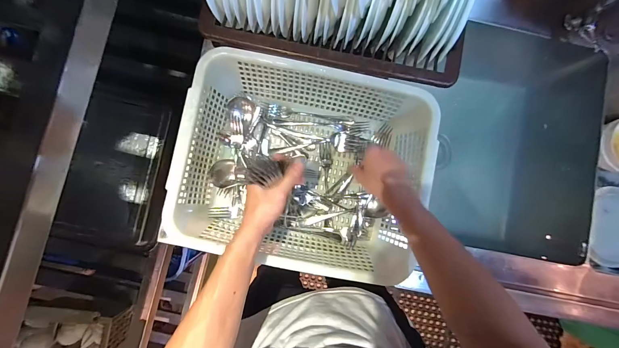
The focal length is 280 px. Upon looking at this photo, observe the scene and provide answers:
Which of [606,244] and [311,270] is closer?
[311,270]

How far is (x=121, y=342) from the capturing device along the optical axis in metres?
0.652

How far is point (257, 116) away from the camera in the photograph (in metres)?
0.585

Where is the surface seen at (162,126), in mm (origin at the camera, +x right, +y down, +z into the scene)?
(-358, -116, 679)

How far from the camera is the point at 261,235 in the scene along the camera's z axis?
1.323 feet

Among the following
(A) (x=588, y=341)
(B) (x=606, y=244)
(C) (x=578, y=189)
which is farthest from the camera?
(A) (x=588, y=341)

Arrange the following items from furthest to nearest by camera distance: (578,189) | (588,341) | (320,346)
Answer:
(588,341) → (578,189) → (320,346)

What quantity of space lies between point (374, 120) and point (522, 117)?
52.1 centimetres

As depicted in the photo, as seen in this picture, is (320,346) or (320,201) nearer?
(320,346)

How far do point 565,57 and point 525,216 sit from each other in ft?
1.386

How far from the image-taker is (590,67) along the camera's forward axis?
660 mm

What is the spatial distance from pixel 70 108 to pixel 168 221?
208 millimetres

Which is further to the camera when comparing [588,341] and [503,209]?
[588,341]

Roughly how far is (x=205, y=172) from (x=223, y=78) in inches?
7.07

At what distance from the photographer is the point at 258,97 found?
577 mm

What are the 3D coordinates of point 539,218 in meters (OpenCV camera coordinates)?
(0.616, 0.120, 0.748)

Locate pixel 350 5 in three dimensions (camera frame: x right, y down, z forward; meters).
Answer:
(0.063, -0.262, 0.433)

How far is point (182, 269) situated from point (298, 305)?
478 mm

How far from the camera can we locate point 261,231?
1.318 ft

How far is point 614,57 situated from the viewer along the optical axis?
67.5 centimetres

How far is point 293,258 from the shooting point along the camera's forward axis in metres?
0.478

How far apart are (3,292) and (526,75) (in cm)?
111.8

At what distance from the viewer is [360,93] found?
1.731 ft
